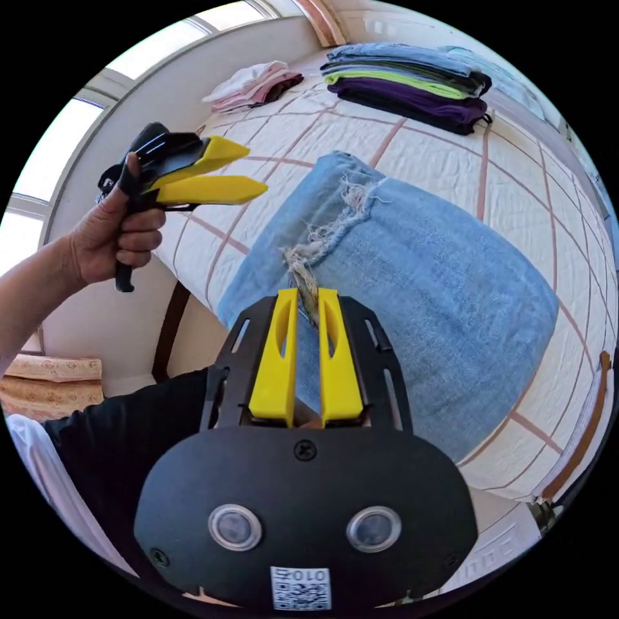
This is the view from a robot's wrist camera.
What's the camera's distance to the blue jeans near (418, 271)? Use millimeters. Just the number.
153
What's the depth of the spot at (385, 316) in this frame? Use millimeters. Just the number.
159
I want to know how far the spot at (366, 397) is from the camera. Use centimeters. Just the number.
6.5
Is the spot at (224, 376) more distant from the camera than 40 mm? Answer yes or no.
Yes
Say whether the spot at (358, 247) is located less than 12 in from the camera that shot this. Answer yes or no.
Yes
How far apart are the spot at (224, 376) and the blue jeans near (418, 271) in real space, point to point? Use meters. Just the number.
0.178
